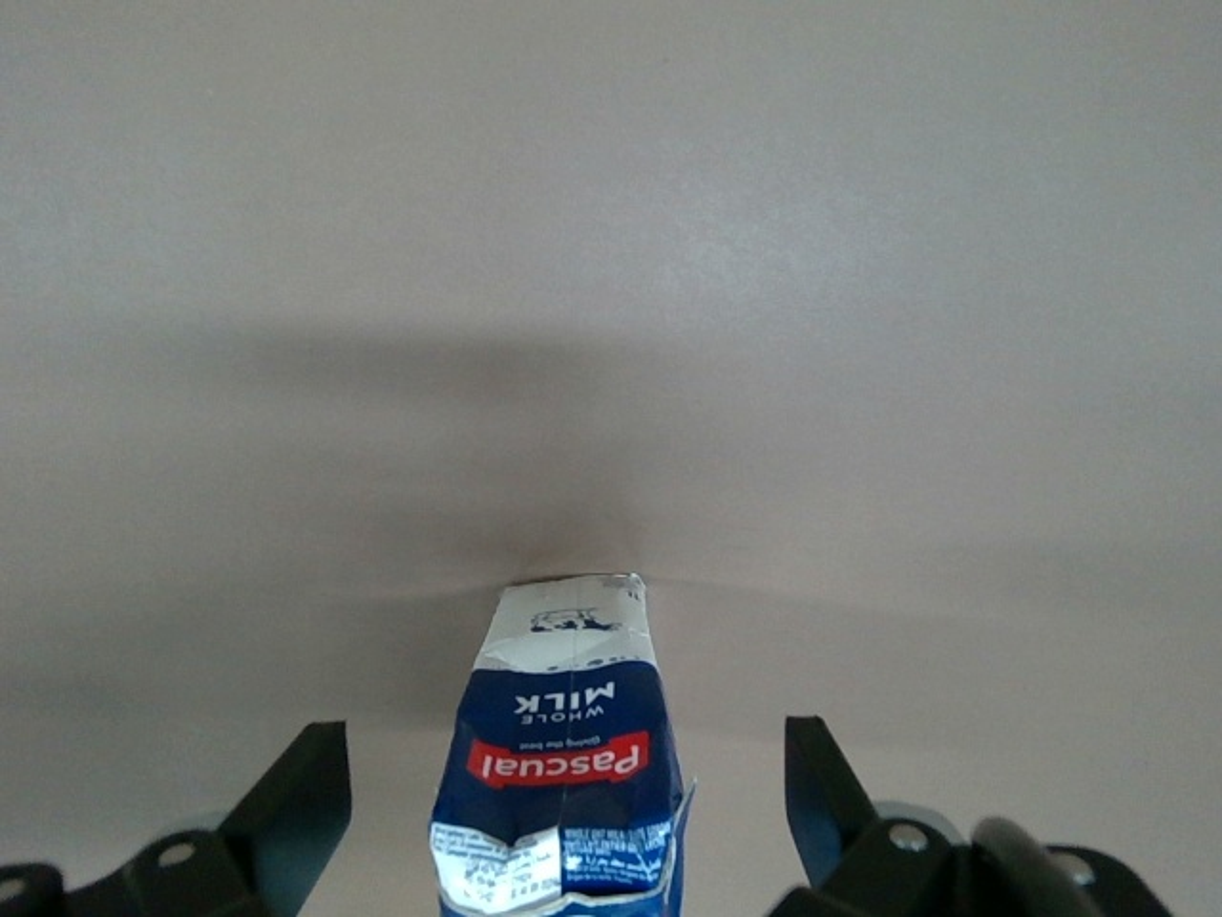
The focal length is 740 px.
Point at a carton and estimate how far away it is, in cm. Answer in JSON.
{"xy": [562, 801], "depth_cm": 20.3}
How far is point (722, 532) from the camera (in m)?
0.383
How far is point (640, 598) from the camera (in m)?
0.360
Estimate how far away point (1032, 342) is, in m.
0.362
